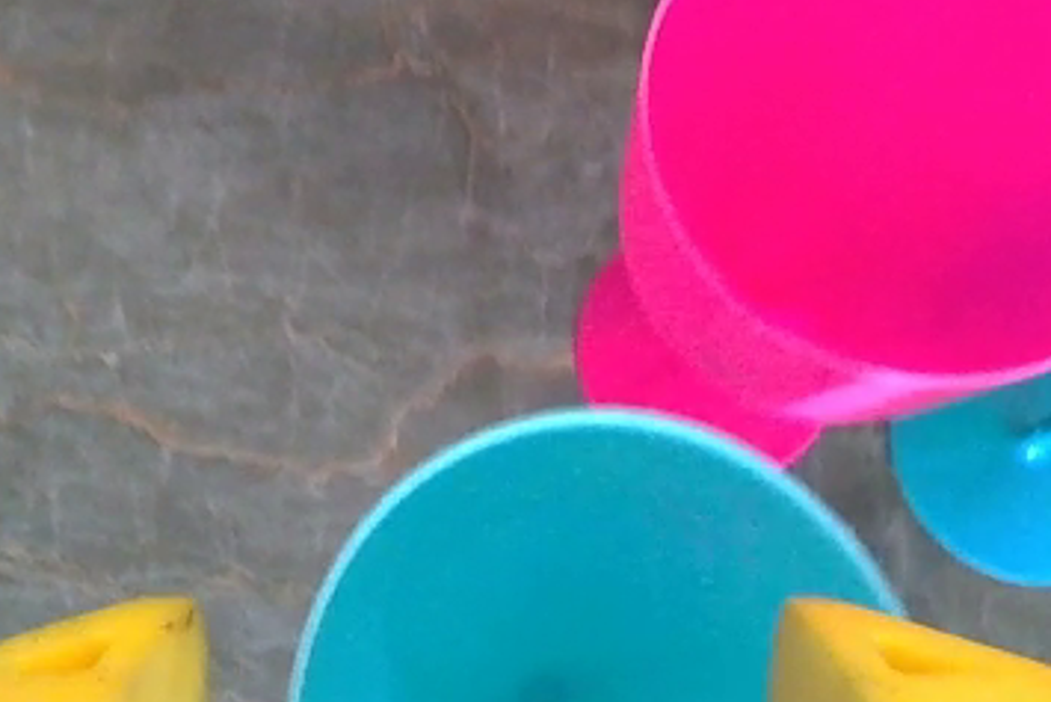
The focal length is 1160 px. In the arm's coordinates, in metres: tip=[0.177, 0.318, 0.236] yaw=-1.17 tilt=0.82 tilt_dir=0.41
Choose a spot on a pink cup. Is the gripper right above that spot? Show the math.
Pink cup: pixel (922, 143)
Where the gripper would land: (501, 659)
Gap right in the image ~ 0.079 m
Gap up in the image ~ 0.090 m
Image right, in the arm's axes = (cos(yaw), sin(yaw)) = (cos(-1.17), sin(-1.17)) = (0.390, -0.921)
Image up, in the arm's axes = (-sin(yaw), cos(yaw)) = (0.921, 0.390)
Move = gap right * image right + gap up * image up = 0.079 * (0.390, -0.921) + 0.090 * (0.921, 0.390) = (0.114, -0.038) m
Target = tip + move = (0.177, 0.318) + (0.114, -0.038) = (0.291, 0.280) m
Distance to move = sqrt(0.114**2 + (-0.038)**2) = 0.120 m
Lined up (within 0.02 m)? 0.120 >= 0.02, so no
